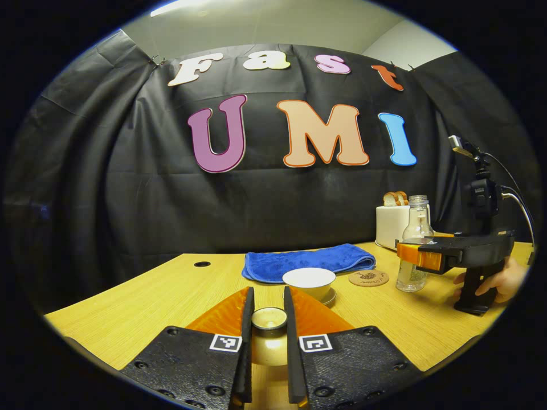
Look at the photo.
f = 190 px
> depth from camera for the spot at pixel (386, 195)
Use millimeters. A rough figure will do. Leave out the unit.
564
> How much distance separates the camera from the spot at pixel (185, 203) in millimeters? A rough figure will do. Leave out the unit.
612
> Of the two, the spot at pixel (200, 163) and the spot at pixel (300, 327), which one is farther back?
spot at pixel (200, 163)
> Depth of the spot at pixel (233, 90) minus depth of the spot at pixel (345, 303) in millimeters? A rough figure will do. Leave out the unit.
378
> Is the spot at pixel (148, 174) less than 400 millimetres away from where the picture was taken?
No
